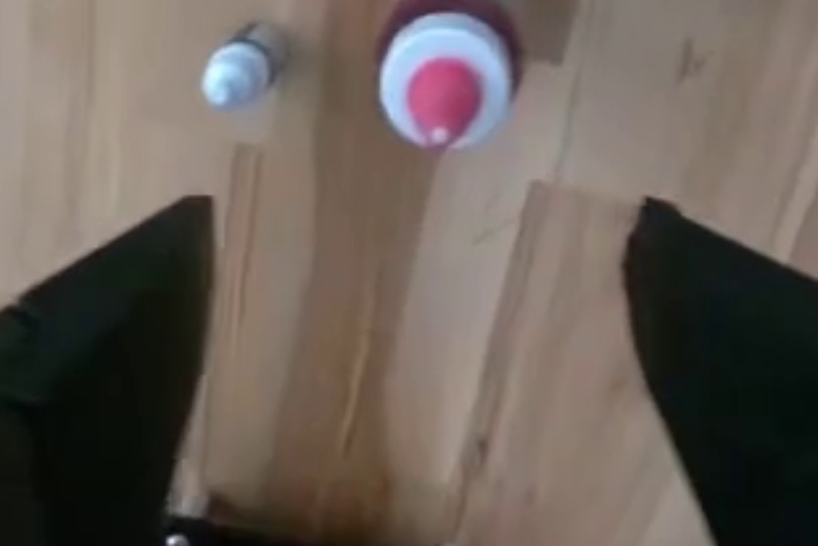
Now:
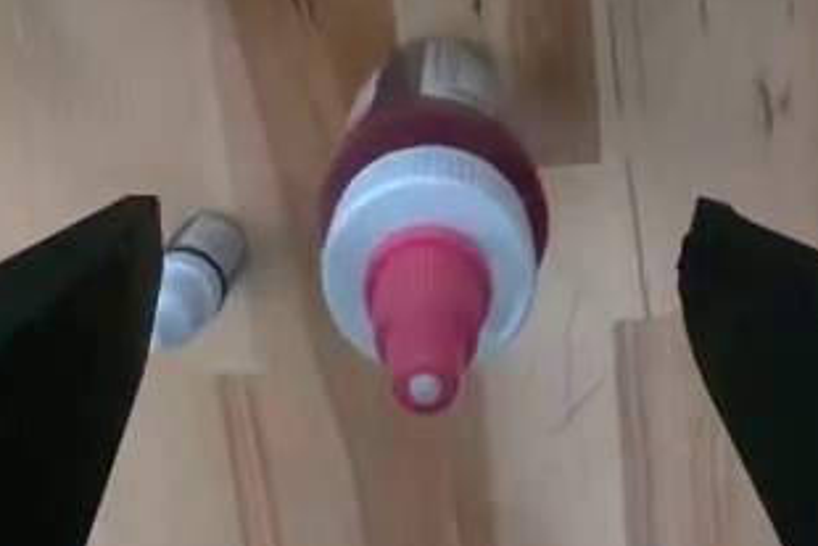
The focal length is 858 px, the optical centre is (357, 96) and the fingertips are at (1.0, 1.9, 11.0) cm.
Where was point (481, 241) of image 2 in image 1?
[487, 81]
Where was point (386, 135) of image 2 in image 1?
[436, 2]
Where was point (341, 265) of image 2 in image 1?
[393, 76]
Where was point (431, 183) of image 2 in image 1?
[464, 37]
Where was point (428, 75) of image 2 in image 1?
out of view
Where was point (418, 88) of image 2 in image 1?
out of view
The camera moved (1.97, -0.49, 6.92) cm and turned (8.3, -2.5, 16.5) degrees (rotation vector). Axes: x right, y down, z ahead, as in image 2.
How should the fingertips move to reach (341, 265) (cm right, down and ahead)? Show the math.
Same point in image 1: (393, 76)
Lens distortion: small
With the camera's turn undone = (393, 76) rotated by (-8.3, 2.5, -16.5) degrees = (441, 184)
Disparity in x = 441 - 341 = 100 px
Pixels from centre = 441 - 357 = 84 px
Depth = (focal length × move right - pixels from centre × move ahead) / disparity = (858 × 1.97 - 84 × 6.92) / 100 = (1690.26 - 581.28) / 100 = 1108.98 / 100 = 11.1 cm
Right of the camera = (x - centre x) × depth / focal length = (341 - 357) × 11.1 / 858 = -0.2 cm
Down from the camera = (y - centre y) × depth / focal length = (265 - 96) × 11.1 / 858 = 2.2 cm
Offset = (right, down, depth) - fingertips = (-0.2, 2.2, 11.1) - (1.0, 1.9, 11.0) = (-1.2, 0.3, 0.1) cm
Would the fingertips close on that exact spot? yes
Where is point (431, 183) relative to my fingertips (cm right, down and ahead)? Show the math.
Same point in image 1: (464, 37)
Lens distortion: small
With the camera's turn undone = (464, 37) rotated by (-8.3, 2.5, -16.5) degrees = (498, 126)
Disparity in x = 498 - 431 = 67 px
Pixels from centre = 498 - 357 = 141 px
Depth = (focal length × move right - pixels from centre × move ahead) / disparity = (858 × 1.97 - 141 × 6.92) / 67 = (1690.26 - 975.72) / 67 = 714.54 / 67 = 10.7 cm
Right of the camera = (x - centre x) × depth / focal length = (431 - 357) × 10.7 / 858 = 0.9 cm
Down from the camera = (y - centre y) × depth / focal length = (183 - 96) × 10.7 / 858 = 1.1 cm
Offset = (right, down, depth) - fingertips = (0.9, 1.1, 10.7) - (1.0, 1.9, 11.0) = (-0.1, -0.8, -0.3) cm
Would the fingertips close on that exact spot? yes
